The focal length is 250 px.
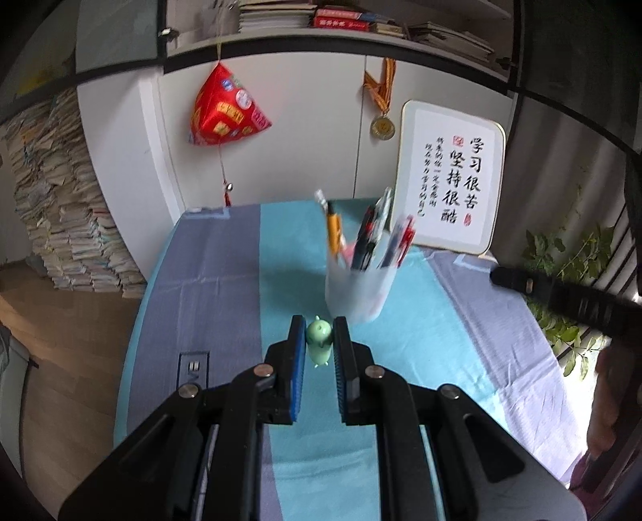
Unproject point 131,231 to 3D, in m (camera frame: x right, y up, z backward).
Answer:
(-0.618, 0.097, -0.613)

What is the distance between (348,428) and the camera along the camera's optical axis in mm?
194

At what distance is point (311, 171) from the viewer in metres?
0.65

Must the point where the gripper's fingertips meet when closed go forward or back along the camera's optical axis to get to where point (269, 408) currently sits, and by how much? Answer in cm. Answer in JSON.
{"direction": "back", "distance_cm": 6.8}

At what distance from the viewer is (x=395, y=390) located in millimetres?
64

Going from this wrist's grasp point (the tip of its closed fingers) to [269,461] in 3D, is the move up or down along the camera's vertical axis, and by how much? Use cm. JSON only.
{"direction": "down", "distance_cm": 14.7}

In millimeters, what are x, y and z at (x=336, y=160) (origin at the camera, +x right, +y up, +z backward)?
(38, 276, -633)

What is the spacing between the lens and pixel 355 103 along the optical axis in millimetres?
524

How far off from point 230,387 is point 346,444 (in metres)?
0.18

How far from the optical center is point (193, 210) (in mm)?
459

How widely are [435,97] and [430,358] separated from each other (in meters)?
0.65

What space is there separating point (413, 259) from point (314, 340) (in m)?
0.29

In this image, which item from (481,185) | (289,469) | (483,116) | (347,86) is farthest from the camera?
(483,116)

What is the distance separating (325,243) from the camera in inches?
15.18

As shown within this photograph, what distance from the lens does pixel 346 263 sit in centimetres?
23.8

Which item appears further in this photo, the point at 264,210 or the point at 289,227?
the point at 264,210

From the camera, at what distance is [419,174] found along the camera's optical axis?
1.156 feet

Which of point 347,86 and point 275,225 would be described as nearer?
point 275,225

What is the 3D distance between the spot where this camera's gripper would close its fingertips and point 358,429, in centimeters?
14.4

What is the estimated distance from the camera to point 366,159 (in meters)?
0.64

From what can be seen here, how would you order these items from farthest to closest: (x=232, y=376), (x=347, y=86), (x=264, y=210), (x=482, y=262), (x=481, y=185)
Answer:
(x=347, y=86)
(x=264, y=210)
(x=482, y=262)
(x=481, y=185)
(x=232, y=376)

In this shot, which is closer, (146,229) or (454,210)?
(454,210)

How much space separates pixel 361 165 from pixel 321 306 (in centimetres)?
49.1

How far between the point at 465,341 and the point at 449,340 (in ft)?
0.08

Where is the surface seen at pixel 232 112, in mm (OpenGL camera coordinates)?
(-182, 299, -404)

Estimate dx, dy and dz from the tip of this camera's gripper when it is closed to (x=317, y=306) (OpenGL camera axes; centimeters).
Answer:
(-0.6, -2.0, -17.0)

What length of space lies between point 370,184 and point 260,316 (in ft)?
1.80
